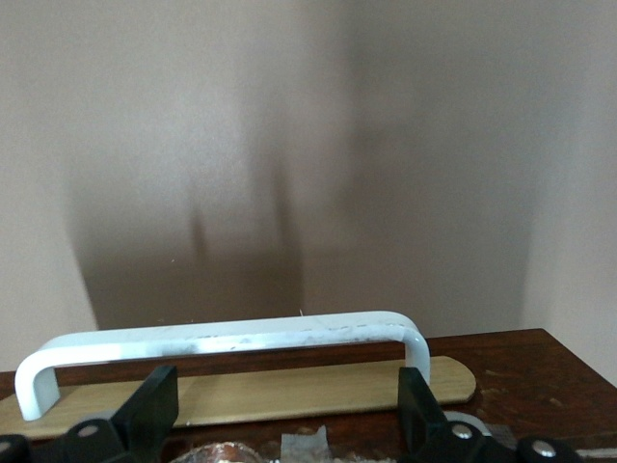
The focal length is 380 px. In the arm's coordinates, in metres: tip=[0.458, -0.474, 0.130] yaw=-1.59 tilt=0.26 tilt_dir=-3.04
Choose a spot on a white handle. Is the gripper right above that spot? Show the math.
White handle: at (223, 339)
Where the gripper would land: (288, 376)
Offset right in the image: about -0.024 m
Offset up in the image: about 0.029 m
Image right, in the arm's axes = (cos(yaw), sin(yaw)) = (cos(-1.59), sin(-1.59)) = (-0.019, -1.000)
Image up, in the arm's axes = (-sin(yaw), cos(yaw)) = (1.000, -0.019)
Move = offset right * image right + offset up * image up = -0.024 * (-0.019, -1.000) + 0.029 * (1.000, -0.019) = (0.029, 0.023) m
New position = tip + move = (0.458, -0.474) + (0.029, 0.023) = (0.487, -0.451) m
Distance to move = sqrt(0.029^2 + 0.023^2) = 0.037 m
Lined up (within 0.02 m)? 0.037 >= 0.02, so no
